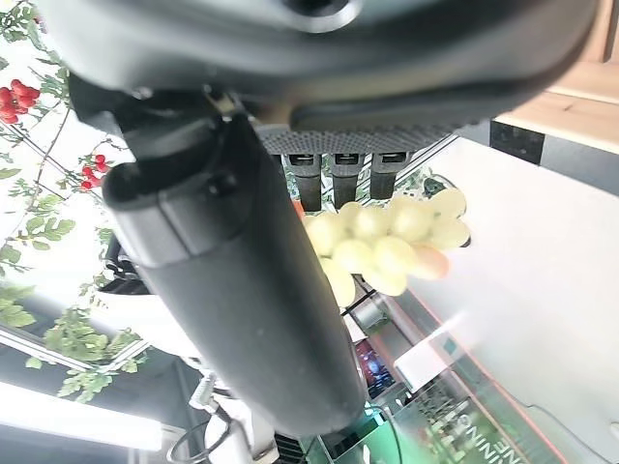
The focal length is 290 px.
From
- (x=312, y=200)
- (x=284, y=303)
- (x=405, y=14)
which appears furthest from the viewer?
(x=312, y=200)

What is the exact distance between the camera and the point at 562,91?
1.036ft

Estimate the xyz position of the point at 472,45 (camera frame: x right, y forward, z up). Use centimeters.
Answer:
(2.5, 4.5, 3.0)

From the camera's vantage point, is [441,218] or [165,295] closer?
[165,295]

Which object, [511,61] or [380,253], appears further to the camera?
[380,253]

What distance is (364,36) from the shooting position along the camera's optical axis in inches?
1.70

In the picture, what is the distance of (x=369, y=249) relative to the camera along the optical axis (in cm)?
16.7

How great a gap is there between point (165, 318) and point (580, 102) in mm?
438

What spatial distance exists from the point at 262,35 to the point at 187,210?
0.099 feet

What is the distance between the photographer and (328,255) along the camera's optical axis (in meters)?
0.174

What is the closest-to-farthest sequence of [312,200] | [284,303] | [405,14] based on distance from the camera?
[405,14] → [284,303] → [312,200]

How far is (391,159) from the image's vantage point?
0.428 ft

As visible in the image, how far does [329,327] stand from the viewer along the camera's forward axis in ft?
0.264

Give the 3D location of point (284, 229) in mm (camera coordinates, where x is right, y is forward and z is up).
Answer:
(-5, 67, 3)

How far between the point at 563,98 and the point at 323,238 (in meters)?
0.334

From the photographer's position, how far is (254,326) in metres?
0.066

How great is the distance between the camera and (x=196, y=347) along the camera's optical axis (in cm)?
6.9

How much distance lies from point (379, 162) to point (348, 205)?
0.040m

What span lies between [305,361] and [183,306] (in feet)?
0.111

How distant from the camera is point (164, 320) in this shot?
0.693 feet

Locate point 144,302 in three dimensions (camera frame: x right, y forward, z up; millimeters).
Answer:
(-116, 207, -44)

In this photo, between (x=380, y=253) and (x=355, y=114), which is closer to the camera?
(x=355, y=114)

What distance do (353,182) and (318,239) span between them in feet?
0.127
